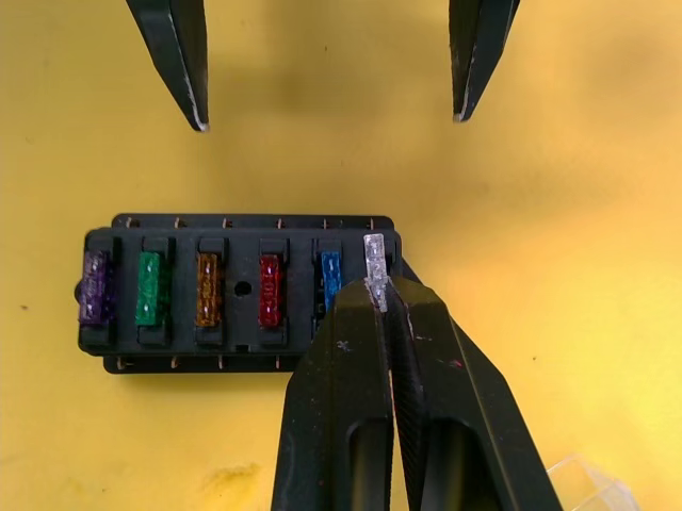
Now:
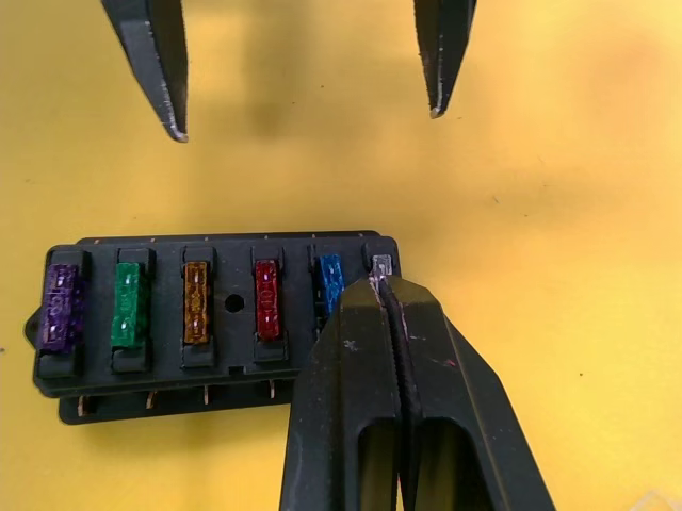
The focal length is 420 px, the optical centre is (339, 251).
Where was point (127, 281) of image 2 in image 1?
[149, 269]
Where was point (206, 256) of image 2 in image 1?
[218, 246]
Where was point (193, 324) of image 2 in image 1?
[204, 309]
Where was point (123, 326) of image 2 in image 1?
[145, 308]
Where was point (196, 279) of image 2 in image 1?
[208, 270]
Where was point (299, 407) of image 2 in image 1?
on the gripper
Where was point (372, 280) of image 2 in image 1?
on the gripper
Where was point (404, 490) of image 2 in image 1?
on the gripper
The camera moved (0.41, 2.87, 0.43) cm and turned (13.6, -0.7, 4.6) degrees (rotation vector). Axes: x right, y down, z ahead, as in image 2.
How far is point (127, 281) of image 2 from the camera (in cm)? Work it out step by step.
In image 1: (149, 269)
Lens distortion: small
Without the rotation = (149, 269) rotated by (-13.6, 0.7, -4.6) degrees = (153, 387)
Disparity in y = 387 − 281 = 106 px
Pixels from centre = 387 − 251 = 136 px
Depth = (focal length × move down − pixels from centre × move ahead) ÷ disparity = (420 × 2.87 − 136 × 0.43) ÷ 106 = (1205.4 − 58.48) ÷ 106 = 1146.92 ÷ 106 = 10.8 cm
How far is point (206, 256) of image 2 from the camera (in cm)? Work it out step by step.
In image 1: (218, 246)
Lens distortion: small
Without the rotation = (218, 246) rotated by (-13.6, 0.7, -4.6) degrees = (224, 357)
Disparity in y = 357 − 256 = 101 px
Pixels from centre = 357 − 251 = 106 px
Depth = (focal length × move down − pixels from centre × move ahead) ÷ disparity = (420 × 2.87 − 106 × 0.43) ÷ 101 = (1205.4 − 45.58) ÷ 101 = 1159.82 ÷ 101 = 11.5 cm
